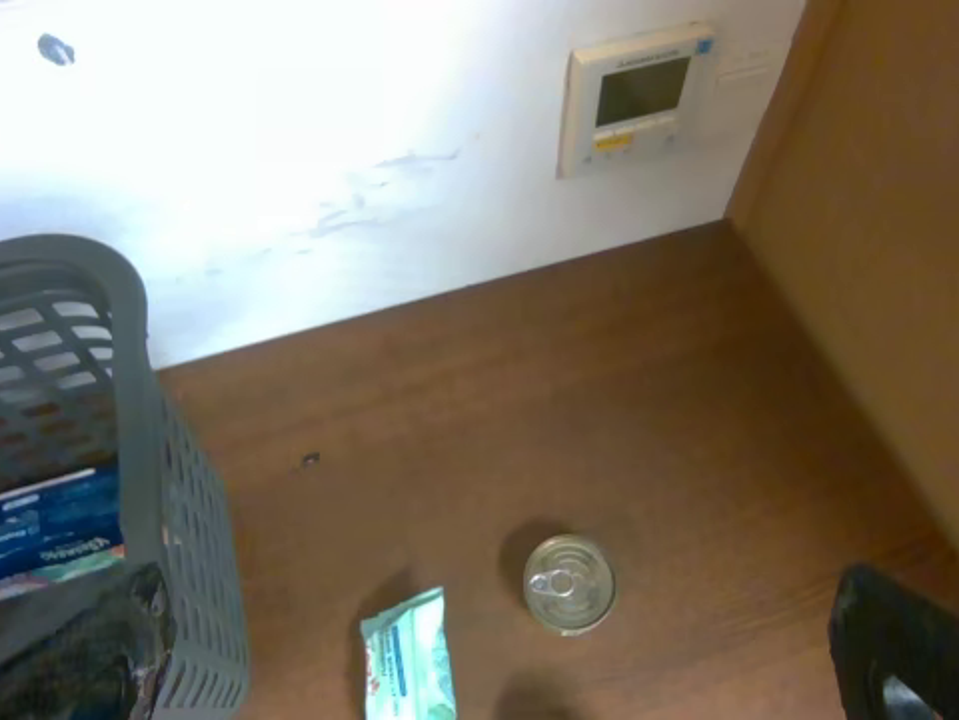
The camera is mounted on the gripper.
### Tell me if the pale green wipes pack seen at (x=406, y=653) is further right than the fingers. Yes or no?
No.

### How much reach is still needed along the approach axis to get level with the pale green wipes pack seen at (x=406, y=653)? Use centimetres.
28

